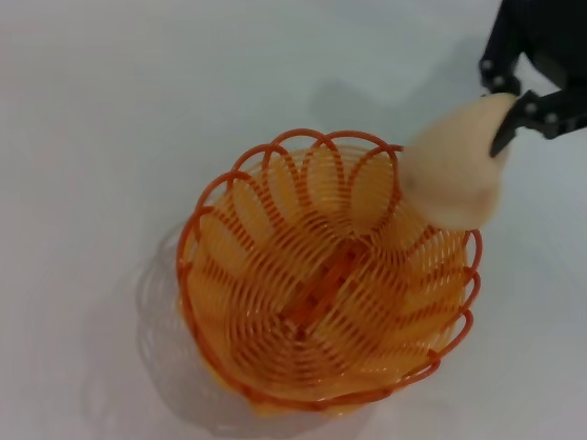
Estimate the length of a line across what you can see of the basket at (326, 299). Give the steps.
True size ≈ 13.2 cm
Edge pixels: (227, 173), (417, 381)
Apparent size = √((417 - 227)² + (381 - 173)²) = 282 px
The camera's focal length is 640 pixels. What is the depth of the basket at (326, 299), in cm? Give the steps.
Depth = focal length × true size / apparent size = 640 × 13.2 / 282 = 30.0 cm
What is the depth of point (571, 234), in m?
0.446
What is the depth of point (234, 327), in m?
0.301
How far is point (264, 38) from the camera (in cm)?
47.5
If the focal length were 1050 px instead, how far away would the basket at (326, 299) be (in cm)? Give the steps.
Depth = focal length × true size / apparent size = 1050 × 13.2 / 282 = 49.1 cm
